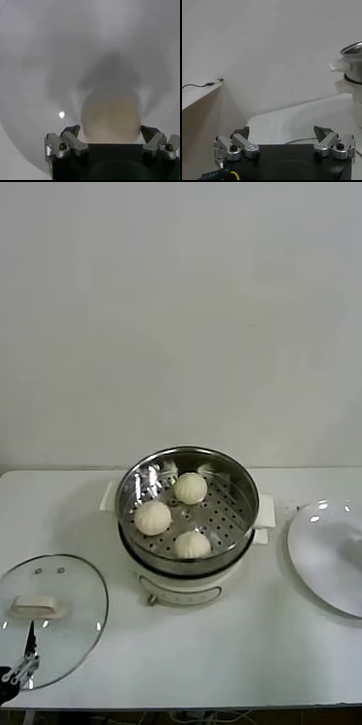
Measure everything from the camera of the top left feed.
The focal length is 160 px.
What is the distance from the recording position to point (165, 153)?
0.14 metres

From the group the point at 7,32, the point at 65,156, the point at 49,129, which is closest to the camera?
the point at 65,156

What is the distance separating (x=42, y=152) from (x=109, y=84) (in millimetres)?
141

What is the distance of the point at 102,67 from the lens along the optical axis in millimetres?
233

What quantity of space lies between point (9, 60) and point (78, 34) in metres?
0.10

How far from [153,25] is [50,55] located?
0.16 m

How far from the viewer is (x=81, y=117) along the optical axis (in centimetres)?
26.0

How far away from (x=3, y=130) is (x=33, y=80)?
0.279 ft

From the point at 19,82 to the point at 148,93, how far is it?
18.8 centimetres

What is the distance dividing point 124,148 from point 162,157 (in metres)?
0.04

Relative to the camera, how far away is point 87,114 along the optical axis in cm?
25.7

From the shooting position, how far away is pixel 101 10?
22.7cm

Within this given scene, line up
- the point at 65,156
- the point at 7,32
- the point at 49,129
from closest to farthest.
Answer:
the point at 65,156, the point at 7,32, the point at 49,129

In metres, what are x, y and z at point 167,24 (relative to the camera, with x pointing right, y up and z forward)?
(0.114, 0.097, 0.226)

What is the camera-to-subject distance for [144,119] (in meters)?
0.25

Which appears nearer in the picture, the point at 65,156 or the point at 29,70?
the point at 65,156

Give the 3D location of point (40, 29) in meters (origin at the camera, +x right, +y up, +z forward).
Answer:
(-0.067, 0.083, 0.226)

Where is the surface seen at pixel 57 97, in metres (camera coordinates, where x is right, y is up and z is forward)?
(-0.046, -0.011, 0.238)

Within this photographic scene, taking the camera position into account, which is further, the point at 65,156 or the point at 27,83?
the point at 27,83

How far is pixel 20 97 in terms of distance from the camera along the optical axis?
9.27 inches

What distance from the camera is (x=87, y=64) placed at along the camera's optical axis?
0.762 feet

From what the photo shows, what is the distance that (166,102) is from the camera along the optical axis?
241 millimetres

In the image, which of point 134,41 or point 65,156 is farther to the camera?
point 134,41
